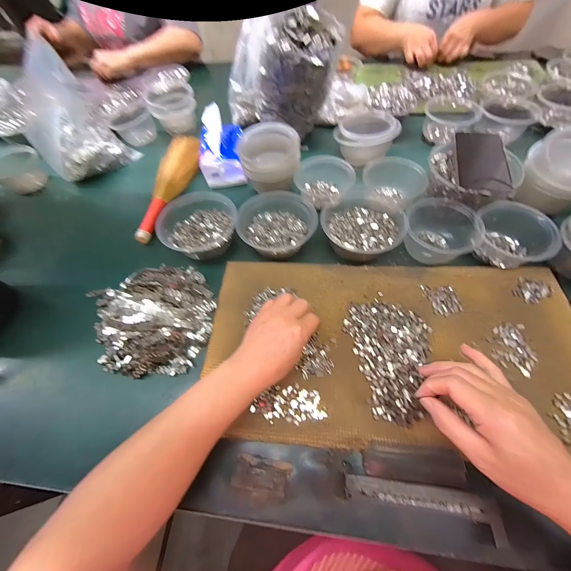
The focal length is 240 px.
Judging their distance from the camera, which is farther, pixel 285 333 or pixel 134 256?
pixel 134 256

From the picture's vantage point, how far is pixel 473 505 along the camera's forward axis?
23.9 centimetres

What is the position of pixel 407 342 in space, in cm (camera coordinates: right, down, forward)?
(16.9, 7.9, 33.7)

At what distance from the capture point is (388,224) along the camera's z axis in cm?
41.6

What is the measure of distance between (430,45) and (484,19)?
0.151 m

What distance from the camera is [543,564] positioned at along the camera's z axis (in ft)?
0.766

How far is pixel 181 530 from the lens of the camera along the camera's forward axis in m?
0.795

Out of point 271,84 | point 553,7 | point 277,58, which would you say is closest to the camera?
point 277,58

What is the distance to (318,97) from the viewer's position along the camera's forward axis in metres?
0.527

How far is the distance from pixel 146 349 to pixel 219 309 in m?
0.115

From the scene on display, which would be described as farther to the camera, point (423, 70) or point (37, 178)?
point (423, 70)

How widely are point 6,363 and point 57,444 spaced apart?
0.183 meters

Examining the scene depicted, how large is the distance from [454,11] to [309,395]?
3.727 ft

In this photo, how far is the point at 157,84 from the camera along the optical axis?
68.3 centimetres

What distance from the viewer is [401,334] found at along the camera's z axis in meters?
0.342

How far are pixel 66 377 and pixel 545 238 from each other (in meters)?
0.760

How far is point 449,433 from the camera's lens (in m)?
0.226

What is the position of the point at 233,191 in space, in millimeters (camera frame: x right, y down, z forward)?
(-121, -219, 569)

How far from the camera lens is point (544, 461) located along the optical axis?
0.184 meters

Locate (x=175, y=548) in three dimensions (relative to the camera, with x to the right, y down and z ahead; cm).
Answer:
(-34.8, 83.1, 76.8)

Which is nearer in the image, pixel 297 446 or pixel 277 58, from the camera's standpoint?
pixel 297 446

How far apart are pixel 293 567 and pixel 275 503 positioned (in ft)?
0.405

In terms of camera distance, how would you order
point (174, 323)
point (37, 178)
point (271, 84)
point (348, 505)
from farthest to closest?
point (37, 178) > point (271, 84) > point (174, 323) > point (348, 505)
